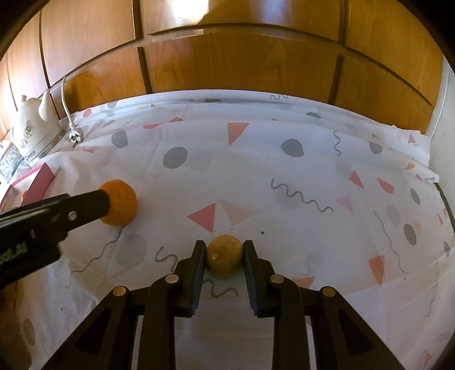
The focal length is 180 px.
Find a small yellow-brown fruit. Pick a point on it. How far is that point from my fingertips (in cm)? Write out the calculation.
Where the fingertips would meet: pixel (224, 246), depth ≈ 12.9 cm
Small yellow-brown fruit: pixel (224, 254), depth ≈ 10.5 cm
Forward = object depth - fingertip depth = 10.5 - 12.9 = -2.4 cm
Right of the fingertips ≈ 0.0 cm
Down from the fingertips ≈ -0.1 cm
Distance = √(forward² + right² + down²) = √((-2.4)² + 0.0² + (-0.1)²) = 2.4 cm
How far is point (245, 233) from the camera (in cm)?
13.4
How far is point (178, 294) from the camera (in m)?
0.071
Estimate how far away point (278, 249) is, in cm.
12.4
